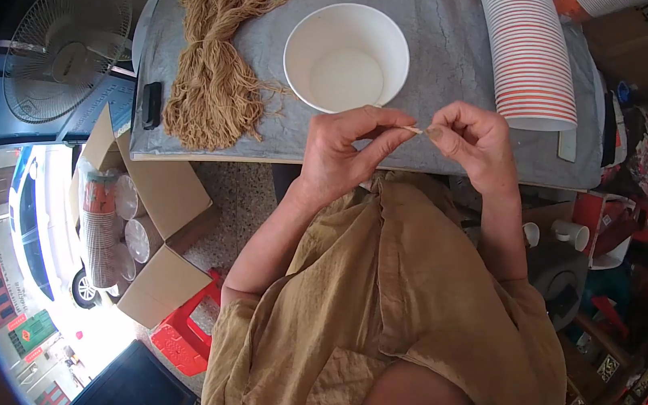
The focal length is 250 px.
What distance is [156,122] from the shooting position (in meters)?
0.46

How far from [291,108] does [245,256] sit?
26.7 centimetres

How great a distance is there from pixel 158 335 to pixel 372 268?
3.851ft

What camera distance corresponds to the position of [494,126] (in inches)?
7.56

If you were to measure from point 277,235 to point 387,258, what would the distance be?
136 millimetres

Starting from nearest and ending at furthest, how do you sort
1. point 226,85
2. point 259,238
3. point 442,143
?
point 442,143, point 259,238, point 226,85

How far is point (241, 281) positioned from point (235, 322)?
0.08 metres

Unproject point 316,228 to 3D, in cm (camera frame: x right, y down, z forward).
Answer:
(-1.5, 4.8, 45.5)

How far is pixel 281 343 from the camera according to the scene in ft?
0.71

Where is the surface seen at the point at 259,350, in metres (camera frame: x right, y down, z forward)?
(-0.068, 0.149, 0.212)

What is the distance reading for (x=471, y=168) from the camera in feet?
0.69

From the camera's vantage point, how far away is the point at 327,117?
0.22m

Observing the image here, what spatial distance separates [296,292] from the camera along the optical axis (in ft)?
0.83

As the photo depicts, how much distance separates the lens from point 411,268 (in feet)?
0.80

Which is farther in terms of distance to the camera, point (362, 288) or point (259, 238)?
point (259, 238)

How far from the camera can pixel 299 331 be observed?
0.720 feet

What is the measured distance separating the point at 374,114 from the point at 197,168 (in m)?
1.18

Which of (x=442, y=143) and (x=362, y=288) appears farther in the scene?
(x=362, y=288)

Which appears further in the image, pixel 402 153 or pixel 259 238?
pixel 402 153

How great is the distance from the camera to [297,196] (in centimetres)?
27.4

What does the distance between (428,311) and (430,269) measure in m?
0.05

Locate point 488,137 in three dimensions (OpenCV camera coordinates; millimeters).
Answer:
(161, -64, 198)

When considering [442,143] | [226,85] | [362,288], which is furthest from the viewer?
[226,85]
